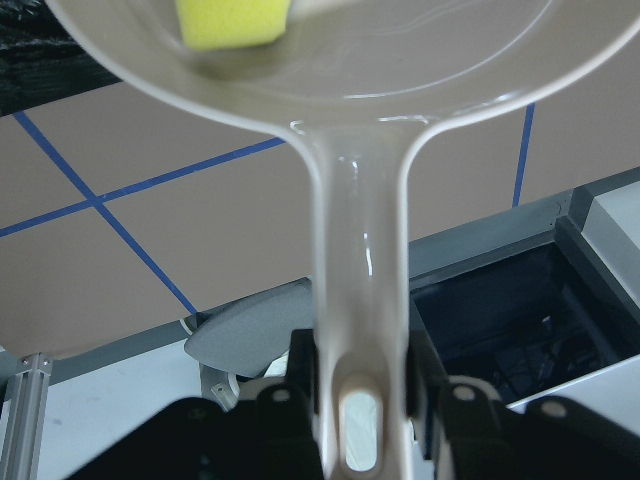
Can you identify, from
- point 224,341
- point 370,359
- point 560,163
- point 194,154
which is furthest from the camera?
point 224,341

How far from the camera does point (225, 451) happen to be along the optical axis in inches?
3.70

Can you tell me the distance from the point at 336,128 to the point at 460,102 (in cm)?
4.8

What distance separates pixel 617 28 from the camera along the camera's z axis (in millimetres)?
143

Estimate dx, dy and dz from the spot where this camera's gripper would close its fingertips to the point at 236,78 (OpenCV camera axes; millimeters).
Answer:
(-49, -104, 31)

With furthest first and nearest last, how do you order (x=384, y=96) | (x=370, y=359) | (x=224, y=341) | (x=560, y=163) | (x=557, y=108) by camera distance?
(x=224, y=341) → (x=560, y=163) → (x=557, y=108) → (x=384, y=96) → (x=370, y=359)

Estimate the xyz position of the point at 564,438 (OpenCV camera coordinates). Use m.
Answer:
(0.048, 0.041, 0.095)

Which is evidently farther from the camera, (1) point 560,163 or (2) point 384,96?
(1) point 560,163

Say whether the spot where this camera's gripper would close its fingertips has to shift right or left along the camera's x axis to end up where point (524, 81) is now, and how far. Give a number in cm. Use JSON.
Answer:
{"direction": "right", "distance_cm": 5.6}

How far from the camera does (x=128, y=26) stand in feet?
0.556

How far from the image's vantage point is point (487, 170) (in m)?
0.580

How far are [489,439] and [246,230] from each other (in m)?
0.485

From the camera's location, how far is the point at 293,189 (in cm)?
52.2

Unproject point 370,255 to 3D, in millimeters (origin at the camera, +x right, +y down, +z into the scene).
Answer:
(13, 5, 148)

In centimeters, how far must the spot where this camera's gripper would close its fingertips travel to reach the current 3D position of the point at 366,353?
1.3

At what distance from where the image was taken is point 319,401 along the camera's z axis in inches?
5.76

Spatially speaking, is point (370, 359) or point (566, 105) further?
point (566, 105)

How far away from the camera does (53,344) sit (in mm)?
620

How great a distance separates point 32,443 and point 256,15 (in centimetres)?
62.4

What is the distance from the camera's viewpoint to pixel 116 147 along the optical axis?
0.427 meters

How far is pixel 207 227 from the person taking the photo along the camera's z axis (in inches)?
20.94

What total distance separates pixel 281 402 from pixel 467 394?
43 mm

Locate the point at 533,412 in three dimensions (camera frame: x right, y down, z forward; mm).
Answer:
(46, 39, 104)

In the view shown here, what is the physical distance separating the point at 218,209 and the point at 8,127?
203 mm

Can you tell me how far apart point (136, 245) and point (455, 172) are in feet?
1.255

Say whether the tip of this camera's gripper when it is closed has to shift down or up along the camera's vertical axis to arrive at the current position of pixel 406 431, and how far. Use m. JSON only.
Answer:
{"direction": "down", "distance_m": 0.021}

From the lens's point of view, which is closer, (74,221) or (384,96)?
(384,96)
